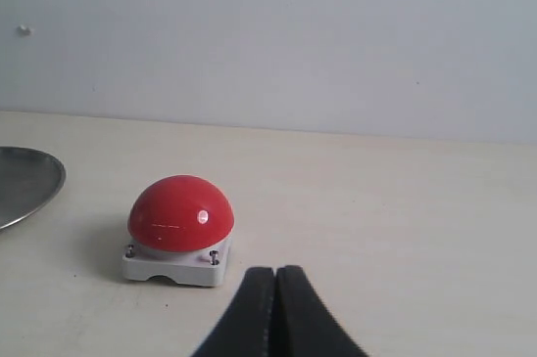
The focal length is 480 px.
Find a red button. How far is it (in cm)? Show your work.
Position in the image: (180, 215)
Edges: (130, 213), (232, 213)
Size in pixels = 232 - 130 = 102 px
True size: about 8.5 cm
Depth = focal length * true size / size in pixels = 480 * 8.5 / 102 = 40.0 cm
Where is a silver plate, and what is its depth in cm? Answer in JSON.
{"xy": [7, 184], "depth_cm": 54.4}
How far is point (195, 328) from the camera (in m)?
0.374
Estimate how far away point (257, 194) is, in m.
0.552
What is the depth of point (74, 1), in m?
0.667
